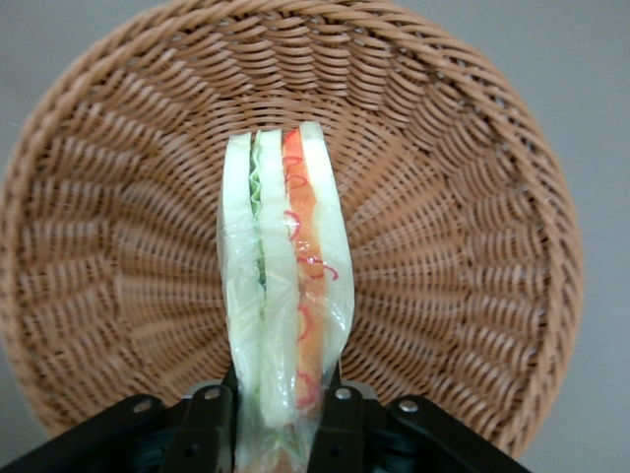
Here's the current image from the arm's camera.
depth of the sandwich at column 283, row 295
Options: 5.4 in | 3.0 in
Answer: 5.4 in
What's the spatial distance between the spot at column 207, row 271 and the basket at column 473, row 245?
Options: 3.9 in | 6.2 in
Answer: 6.2 in
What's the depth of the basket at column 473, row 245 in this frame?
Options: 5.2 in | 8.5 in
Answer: 8.5 in
